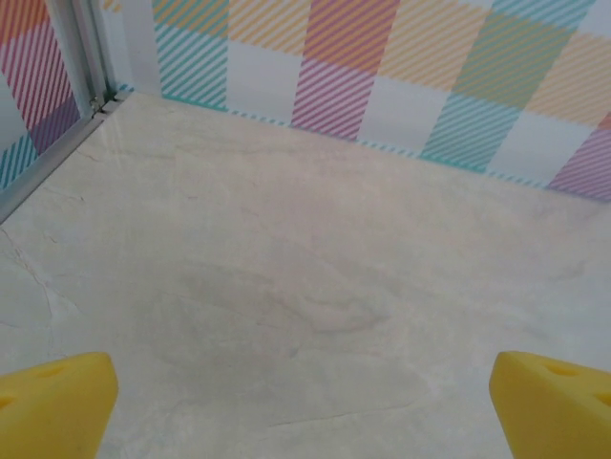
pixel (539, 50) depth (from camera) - 38.2 centimetres
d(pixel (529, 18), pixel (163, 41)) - 39.5 centimetres
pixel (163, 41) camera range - 44.0 centimetres
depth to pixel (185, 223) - 34.0 centimetres
